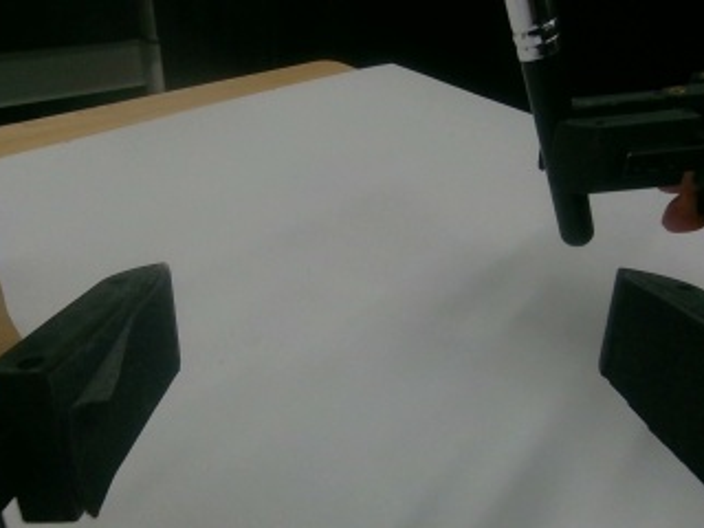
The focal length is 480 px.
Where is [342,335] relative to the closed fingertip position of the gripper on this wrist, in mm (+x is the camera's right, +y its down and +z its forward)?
(-12, 27, 116)

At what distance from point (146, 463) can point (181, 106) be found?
0.383 meters

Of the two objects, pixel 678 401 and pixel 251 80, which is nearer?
pixel 678 401

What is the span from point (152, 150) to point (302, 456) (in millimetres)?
263

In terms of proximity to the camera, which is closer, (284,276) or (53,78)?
(284,276)

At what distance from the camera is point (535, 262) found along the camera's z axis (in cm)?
30.1

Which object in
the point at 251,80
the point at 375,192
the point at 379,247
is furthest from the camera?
the point at 251,80

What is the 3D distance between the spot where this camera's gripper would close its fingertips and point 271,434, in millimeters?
100

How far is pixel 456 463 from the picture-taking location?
186mm

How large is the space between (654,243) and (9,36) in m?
1.630

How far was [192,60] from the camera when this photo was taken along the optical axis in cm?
174.4

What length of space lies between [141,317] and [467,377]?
0.569ft

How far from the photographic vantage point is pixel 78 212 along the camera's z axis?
278mm

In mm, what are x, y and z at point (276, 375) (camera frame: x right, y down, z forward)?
(-33, 48, 207)

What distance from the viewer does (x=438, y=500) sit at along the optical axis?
173mm

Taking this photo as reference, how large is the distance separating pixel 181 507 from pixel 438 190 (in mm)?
271

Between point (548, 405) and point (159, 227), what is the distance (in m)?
0.227

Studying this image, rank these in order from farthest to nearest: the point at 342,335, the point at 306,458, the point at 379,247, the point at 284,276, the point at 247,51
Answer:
1. the point at 247,51
2. the point at 379,247
3. the point at 284,276
4. the point at 342,335
5. the point at 306,458

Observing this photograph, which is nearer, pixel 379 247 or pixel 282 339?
pixel 282 339

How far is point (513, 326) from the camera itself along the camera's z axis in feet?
0.825

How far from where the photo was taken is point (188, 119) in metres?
0.397

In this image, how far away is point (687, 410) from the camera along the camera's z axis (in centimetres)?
7.4

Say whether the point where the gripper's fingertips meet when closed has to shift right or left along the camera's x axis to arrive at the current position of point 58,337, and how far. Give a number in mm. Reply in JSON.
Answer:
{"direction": "left", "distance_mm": 47}

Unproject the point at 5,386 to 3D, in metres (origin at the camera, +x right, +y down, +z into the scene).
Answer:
(-0.042, 0.015, 0.057)

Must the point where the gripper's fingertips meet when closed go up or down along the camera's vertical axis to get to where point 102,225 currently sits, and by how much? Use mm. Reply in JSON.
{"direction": "up", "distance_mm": 30}

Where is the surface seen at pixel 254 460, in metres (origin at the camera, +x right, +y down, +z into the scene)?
(-0.036, 0.073, 0.175)

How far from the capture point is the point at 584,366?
0.776ft
